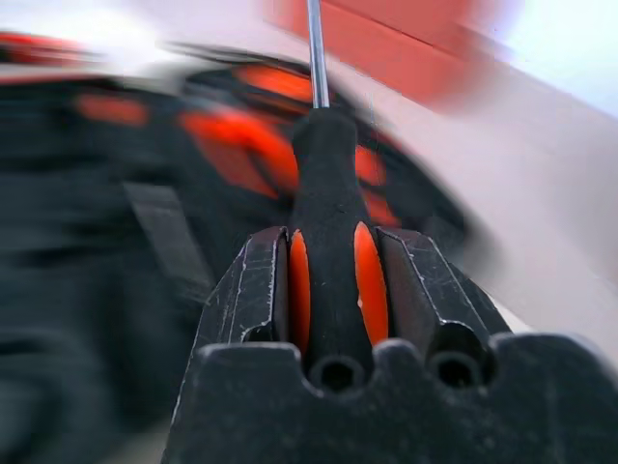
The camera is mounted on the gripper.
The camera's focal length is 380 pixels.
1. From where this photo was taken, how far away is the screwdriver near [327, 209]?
10.6 cm
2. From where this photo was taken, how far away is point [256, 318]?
6.3 cm
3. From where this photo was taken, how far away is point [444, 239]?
23.1 cm
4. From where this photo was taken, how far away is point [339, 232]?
9.8 cm
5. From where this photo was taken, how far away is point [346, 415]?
5.1 cm
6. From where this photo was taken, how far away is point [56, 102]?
25.1 cm
